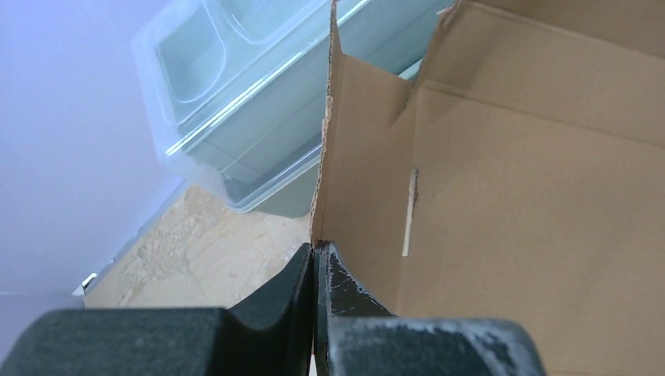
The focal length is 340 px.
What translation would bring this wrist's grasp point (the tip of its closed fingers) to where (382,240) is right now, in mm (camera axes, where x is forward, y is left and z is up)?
(65, -36, -7)

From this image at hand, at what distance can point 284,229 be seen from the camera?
1.498 ft

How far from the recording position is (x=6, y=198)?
454 mm

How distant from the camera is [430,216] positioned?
227 millimetres

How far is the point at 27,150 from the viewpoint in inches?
16.89

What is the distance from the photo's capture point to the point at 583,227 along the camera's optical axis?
244mm

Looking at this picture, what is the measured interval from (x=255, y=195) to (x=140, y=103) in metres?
0.260

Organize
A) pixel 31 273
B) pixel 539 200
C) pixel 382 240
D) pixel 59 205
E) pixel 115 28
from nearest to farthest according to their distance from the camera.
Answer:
pixel 382 240
pixel 539 200
pixel 115 28
pixel 59 205
pixel 31 273

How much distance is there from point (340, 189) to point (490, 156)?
0.383ft

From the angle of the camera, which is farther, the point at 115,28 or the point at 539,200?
the point at 115,28

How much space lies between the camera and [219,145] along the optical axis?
29.5 cm

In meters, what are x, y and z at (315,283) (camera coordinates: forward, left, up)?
(0.113, 0.007, -0.031)

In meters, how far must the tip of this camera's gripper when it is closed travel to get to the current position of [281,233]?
0.317

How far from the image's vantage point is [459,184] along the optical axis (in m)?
0.233

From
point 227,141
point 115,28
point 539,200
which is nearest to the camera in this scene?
point 539,200

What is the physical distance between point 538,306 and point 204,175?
29.6 cm

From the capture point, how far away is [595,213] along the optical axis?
0.811 feet

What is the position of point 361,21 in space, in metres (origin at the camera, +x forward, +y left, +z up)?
(0.247, -0.017, 0.125)

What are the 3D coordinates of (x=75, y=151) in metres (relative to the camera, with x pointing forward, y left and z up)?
(0.464, 0.365, 0.055)

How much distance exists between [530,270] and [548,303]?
2.6 cm

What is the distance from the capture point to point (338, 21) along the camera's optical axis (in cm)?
24.1

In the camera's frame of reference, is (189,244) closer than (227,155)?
No

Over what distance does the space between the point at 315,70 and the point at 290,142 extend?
0.264 ft

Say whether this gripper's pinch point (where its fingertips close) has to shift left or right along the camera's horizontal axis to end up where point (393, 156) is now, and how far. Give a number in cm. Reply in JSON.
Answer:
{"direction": "right", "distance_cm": 4.5}

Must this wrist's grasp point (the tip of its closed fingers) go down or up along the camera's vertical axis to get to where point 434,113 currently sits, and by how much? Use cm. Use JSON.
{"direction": "up", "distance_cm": 8.0}

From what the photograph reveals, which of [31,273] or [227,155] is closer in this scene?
[227,155]

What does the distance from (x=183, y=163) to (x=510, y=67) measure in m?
0.272
